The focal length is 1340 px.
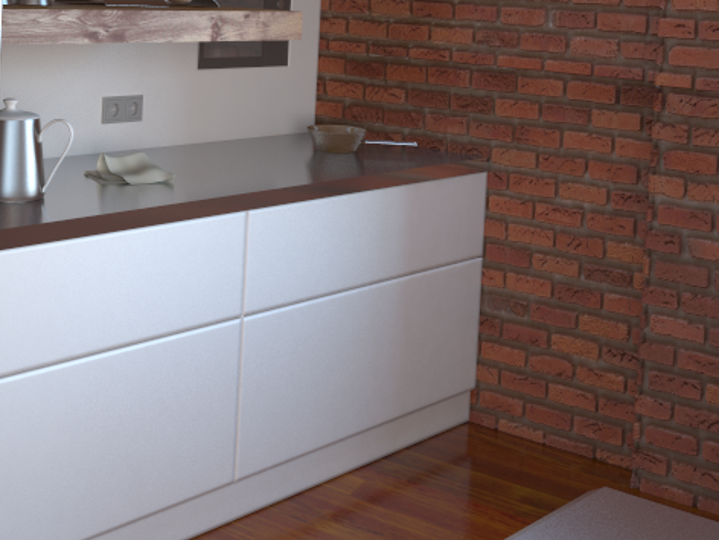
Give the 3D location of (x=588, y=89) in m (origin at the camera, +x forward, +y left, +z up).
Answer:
(4.12, -0.70, 0.55)

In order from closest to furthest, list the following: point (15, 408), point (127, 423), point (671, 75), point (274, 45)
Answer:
point (15, 408), point (127, 423), point (671, 75), point (274, 45)

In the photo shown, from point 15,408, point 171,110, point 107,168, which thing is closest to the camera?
point 15,408

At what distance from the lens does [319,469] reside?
393 centimetres

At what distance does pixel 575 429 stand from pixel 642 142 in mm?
919

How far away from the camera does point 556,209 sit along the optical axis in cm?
425

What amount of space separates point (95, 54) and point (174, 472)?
4.08ft

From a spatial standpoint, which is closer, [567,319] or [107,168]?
[107,168]

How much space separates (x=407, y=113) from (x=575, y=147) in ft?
2.08

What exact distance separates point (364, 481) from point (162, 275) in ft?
3.50

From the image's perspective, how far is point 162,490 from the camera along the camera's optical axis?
11.1ft

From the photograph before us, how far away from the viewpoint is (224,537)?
3557 mm

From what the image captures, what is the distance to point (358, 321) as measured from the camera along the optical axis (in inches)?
155

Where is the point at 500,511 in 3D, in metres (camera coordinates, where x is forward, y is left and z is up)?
(3.86, -0.38, -0.64)

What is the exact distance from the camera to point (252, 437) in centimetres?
363

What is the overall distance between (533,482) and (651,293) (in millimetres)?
642

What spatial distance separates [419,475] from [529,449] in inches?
17.7

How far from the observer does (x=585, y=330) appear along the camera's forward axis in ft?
14.0

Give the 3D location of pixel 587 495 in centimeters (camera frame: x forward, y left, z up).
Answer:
(152, -24, -23)

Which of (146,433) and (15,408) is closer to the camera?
(15,408)

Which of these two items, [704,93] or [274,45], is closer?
[704,93]

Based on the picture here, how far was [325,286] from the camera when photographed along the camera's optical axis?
377 cm

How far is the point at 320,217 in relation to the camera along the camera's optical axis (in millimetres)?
3703
